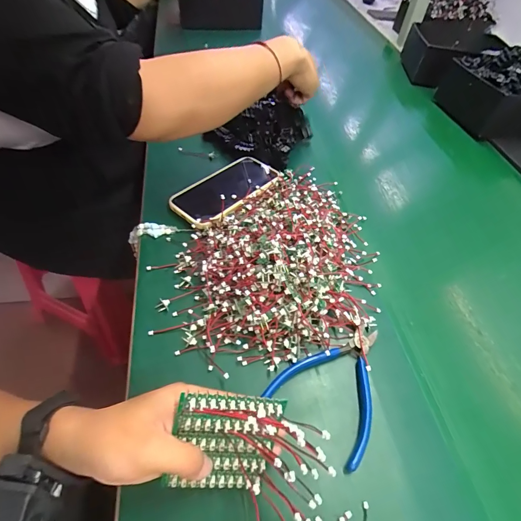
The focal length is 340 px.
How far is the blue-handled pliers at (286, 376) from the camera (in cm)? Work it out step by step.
Edge pixels: (355, 334), (355, 471)
Actual size across the line of sight ~ 14.1 cm
Size in the image = 471 - 334 = 137 px
Distance = focal length * actual size / size in the image = 340 * 14.1 / 137 = 35.0 cm
